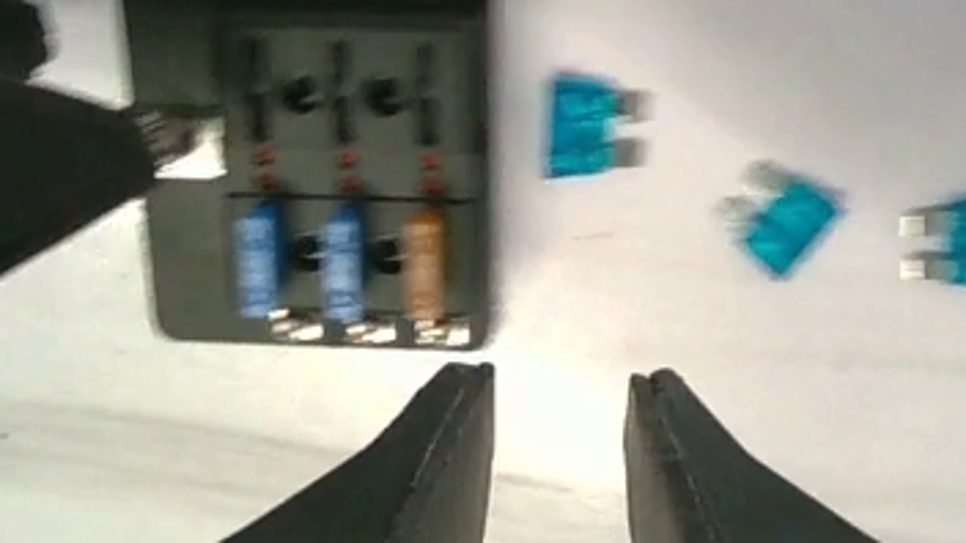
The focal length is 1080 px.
| claw tip to the tiny blue plastic fuse at column 341, row 239 distance (m) | 0.068 |
| gripper tip distance to the black fuse box at column 311, row 53 (m) | 0.076 |
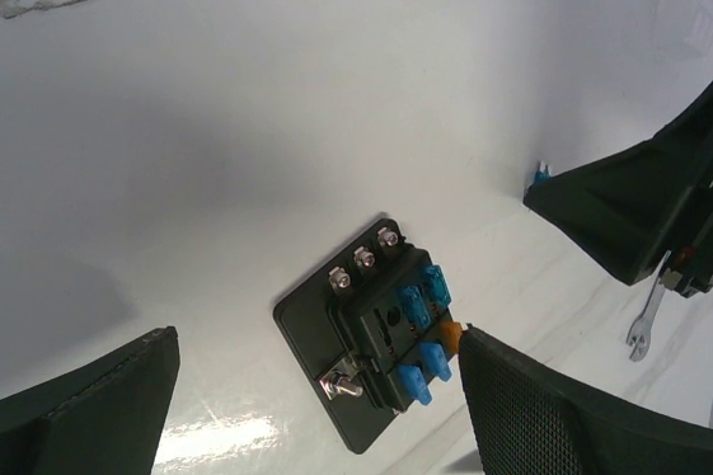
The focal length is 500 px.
| claw tip to the small blue fuse at column 432, row 274 distance (m) | 0.077 |
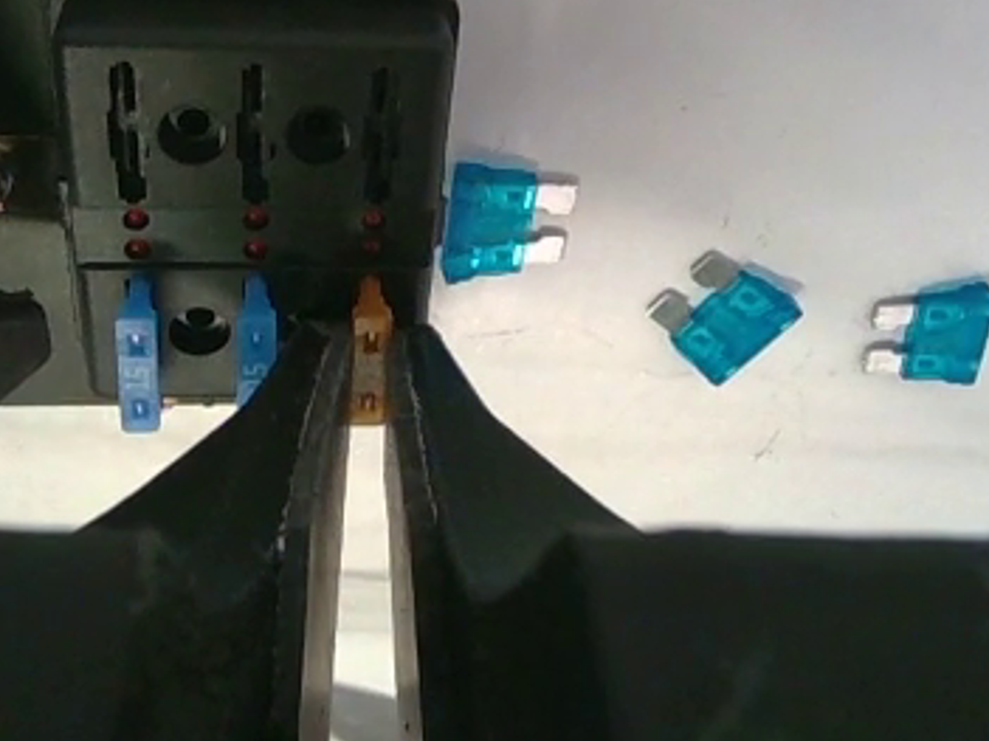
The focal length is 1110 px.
| claw tip to the small blue fuse at column 494, row 201 distance (m) | 0.030 |
